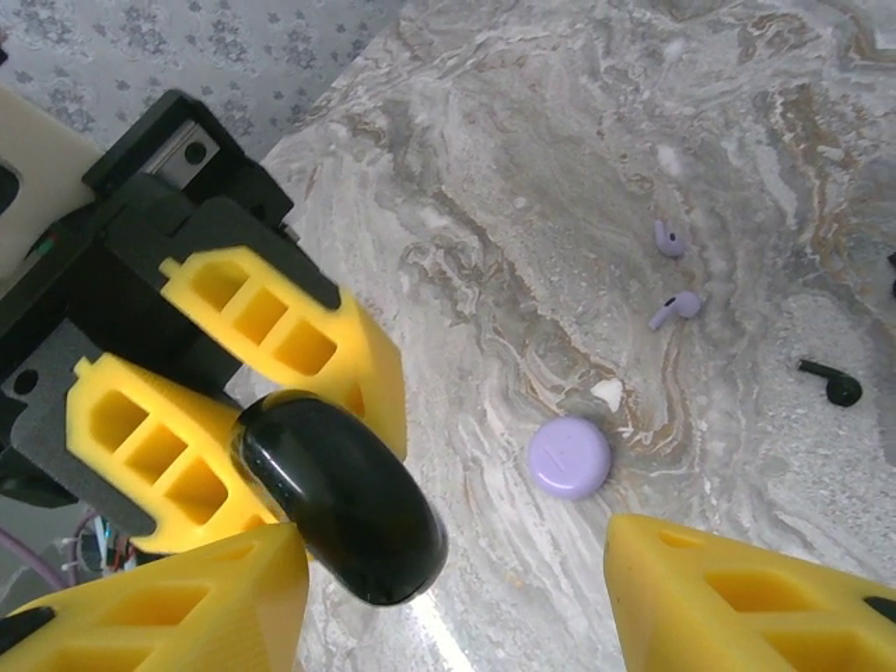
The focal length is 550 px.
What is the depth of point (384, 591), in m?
0.098
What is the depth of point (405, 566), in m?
0.098
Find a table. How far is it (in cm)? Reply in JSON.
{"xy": [560, 170], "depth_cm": 43.6}
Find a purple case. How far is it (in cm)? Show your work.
Location: (569, 457)
Endpoints: (537, 431), (602, 483)
Size in the image = √((602 - 537)² + (483 - 431)²) = 83 px
Physical size ≈ 4.8 cm
Depth = focal length × physical size / size in the image = 550 × 4.8 / 83 = 31.8 cm
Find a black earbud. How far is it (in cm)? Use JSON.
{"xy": [832, 380], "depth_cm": 28.0}
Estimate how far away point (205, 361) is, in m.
0.153
